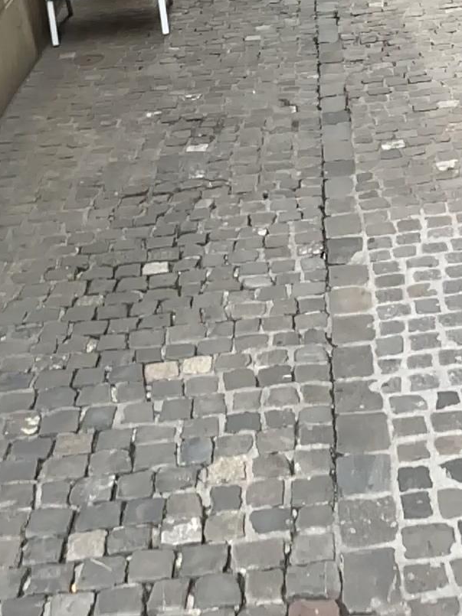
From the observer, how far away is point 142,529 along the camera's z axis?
2.75 metres

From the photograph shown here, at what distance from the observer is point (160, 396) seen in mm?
3256

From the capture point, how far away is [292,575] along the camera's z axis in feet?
8.35

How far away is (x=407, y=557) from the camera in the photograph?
2535 millimetres

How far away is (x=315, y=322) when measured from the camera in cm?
352

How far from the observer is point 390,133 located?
4811mm

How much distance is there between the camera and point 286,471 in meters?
2.88

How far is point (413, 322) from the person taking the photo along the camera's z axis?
344 centimetres

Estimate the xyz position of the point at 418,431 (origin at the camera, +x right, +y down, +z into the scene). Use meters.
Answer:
(0.45, 0.30, 2.94)

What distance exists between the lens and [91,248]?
4.21 meters
